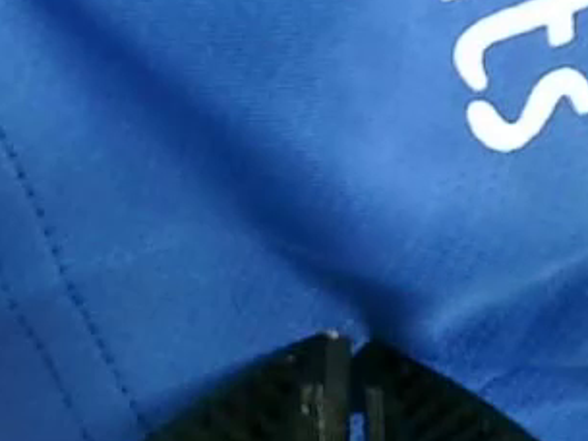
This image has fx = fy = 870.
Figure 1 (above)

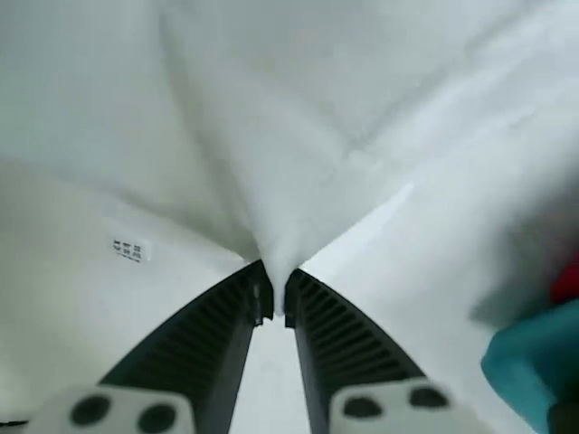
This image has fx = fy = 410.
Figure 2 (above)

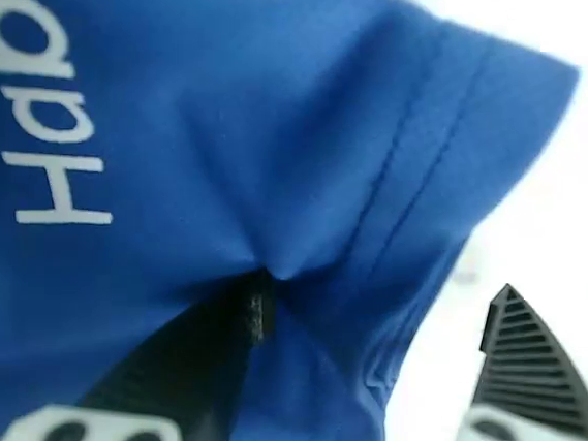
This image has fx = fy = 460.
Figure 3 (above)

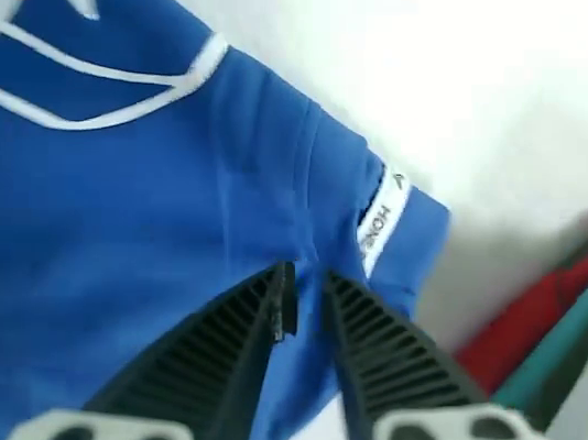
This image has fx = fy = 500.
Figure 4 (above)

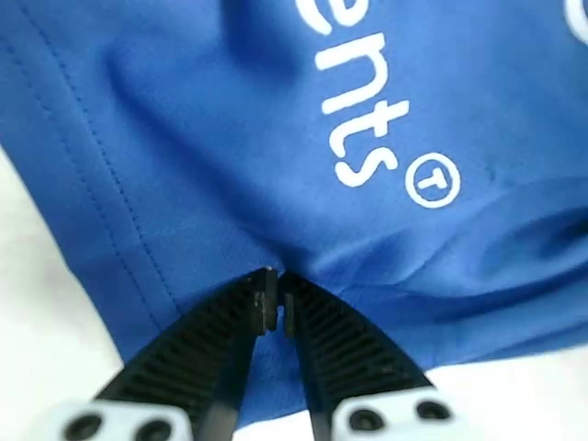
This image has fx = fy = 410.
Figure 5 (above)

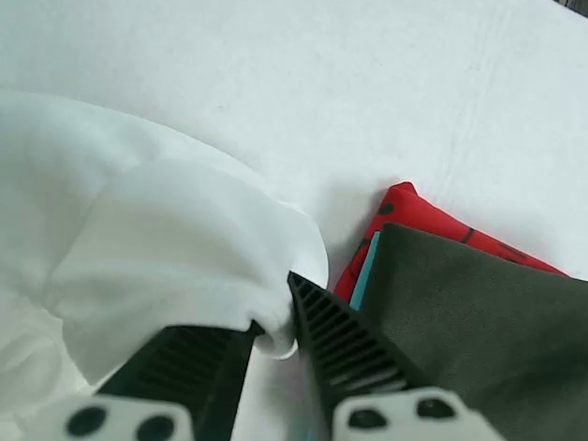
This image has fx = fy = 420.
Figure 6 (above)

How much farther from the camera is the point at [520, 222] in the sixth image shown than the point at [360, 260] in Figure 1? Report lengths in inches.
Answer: 5.8 inches
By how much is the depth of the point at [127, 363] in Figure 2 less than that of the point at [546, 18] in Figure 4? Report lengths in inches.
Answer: 2.8 inches
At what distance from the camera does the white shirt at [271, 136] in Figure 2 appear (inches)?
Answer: Around 5.1 inches
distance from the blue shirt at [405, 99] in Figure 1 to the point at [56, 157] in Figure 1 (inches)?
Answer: Around 1.8 inches
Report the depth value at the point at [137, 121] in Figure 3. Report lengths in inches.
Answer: Around 3.9 inches
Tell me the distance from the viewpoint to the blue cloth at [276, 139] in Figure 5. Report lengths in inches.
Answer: Around 4.4 inches
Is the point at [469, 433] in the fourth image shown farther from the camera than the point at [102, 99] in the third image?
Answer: No
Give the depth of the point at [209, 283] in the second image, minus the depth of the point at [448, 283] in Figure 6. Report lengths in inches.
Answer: -1.4 inches
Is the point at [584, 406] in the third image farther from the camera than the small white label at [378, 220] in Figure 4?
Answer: No
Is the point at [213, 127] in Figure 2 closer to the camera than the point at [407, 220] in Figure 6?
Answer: Yes
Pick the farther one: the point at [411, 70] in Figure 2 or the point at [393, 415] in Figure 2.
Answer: The point at [411, 70] in Figure 2
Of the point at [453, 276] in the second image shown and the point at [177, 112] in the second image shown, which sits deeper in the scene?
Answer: The point at [453, 276] in the second image shown
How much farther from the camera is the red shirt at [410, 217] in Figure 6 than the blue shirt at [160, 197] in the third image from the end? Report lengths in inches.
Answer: 2.9 inches
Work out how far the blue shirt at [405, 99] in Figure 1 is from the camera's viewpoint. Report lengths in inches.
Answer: Around 4.5 inches
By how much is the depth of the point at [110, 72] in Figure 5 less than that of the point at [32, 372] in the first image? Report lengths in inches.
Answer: 0.9 inches
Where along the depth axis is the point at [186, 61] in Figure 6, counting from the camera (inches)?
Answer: Around 9.4 inches
